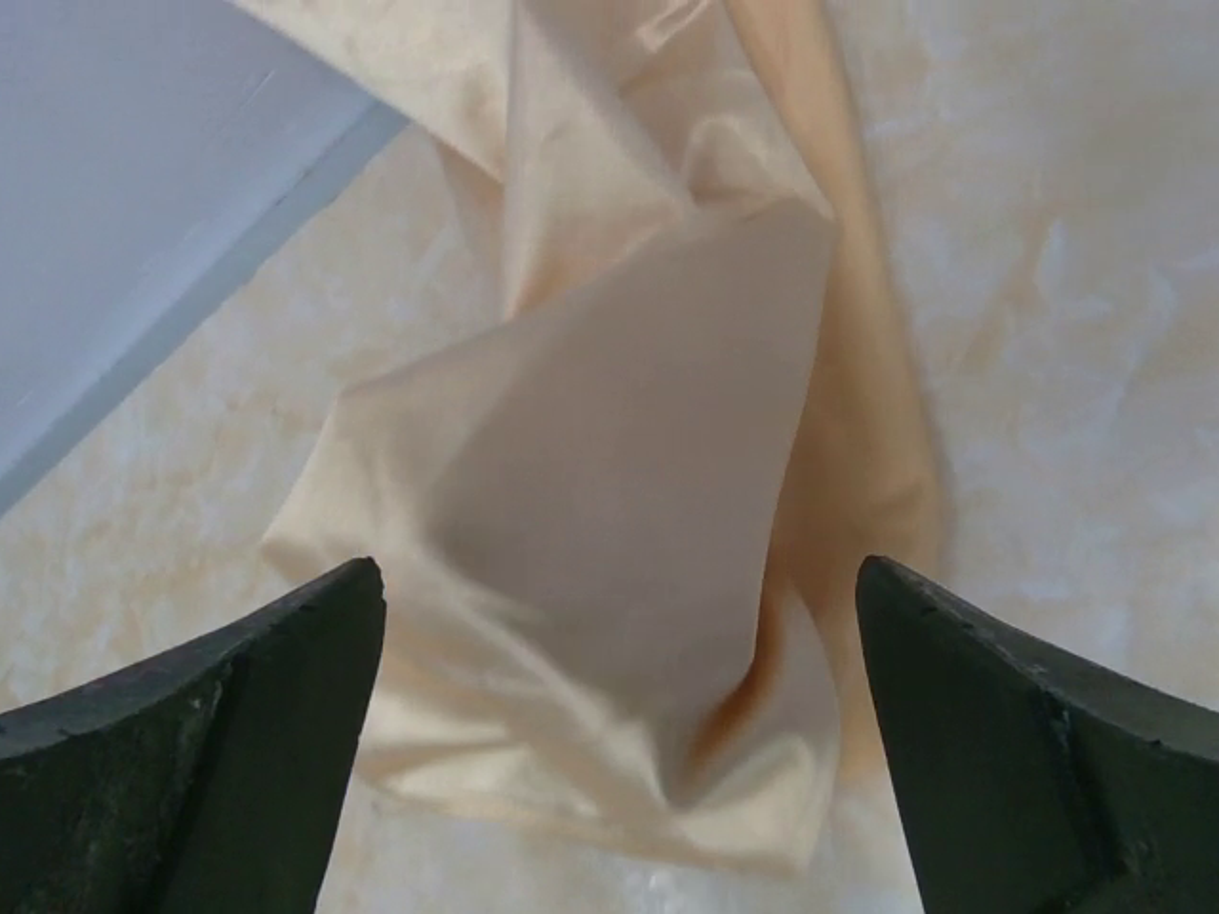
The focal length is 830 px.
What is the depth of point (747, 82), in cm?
23.3
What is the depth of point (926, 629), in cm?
11.5
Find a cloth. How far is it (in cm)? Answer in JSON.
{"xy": [621, 484], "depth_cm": 17.7}
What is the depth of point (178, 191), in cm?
30.7
